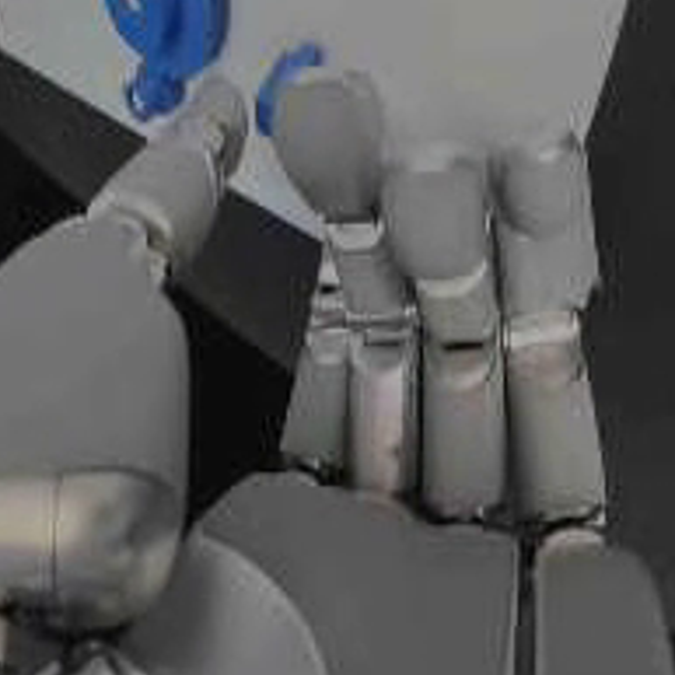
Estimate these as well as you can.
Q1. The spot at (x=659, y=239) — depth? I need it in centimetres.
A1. 11.8 cm

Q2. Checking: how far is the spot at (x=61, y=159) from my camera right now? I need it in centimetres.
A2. 35.3 cm

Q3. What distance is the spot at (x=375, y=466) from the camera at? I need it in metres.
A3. 0.104 m

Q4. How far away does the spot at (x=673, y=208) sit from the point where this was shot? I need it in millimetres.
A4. 110 mm

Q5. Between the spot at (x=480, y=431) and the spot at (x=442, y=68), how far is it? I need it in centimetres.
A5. 7.5 cm

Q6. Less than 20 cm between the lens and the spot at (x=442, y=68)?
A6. yep

